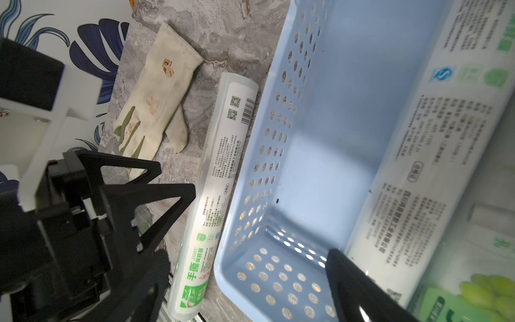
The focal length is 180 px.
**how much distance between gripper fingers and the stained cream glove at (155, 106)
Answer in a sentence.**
The stained cream glove at (155, 106) sits 12.4in from the gripper's fingertips.

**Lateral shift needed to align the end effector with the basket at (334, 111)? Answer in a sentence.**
Seen from the wrist camera, the basket at (334, 111) is offset from the fingertips by 3.4in right.

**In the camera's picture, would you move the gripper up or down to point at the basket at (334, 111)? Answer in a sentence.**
To face the basket at (334, 111) head-on, the arm should shift in its camera frame up.

